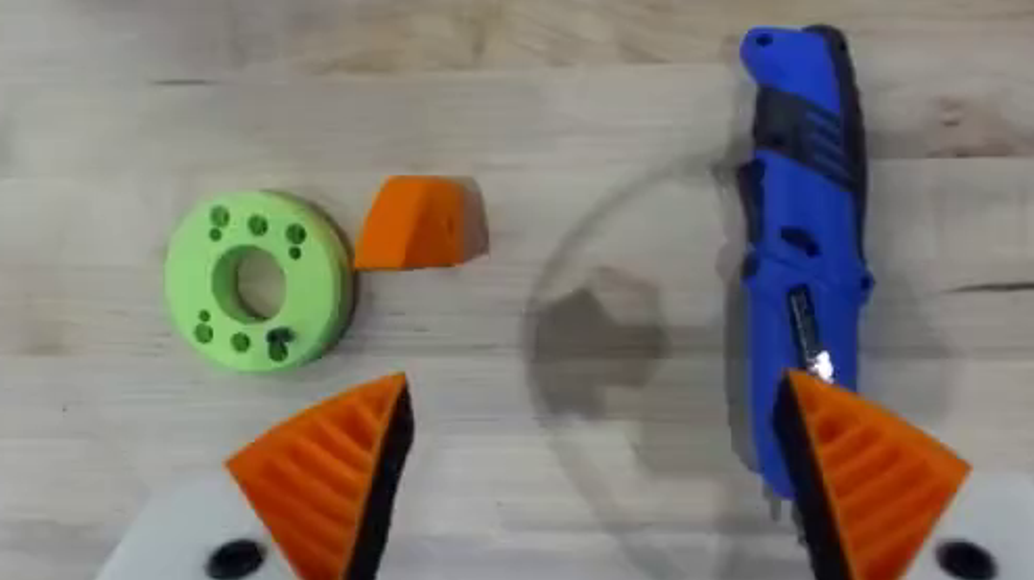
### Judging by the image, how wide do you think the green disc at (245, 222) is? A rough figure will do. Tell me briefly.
Roughly 0.09 m.

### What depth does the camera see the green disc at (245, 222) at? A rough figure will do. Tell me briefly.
0.36 m.

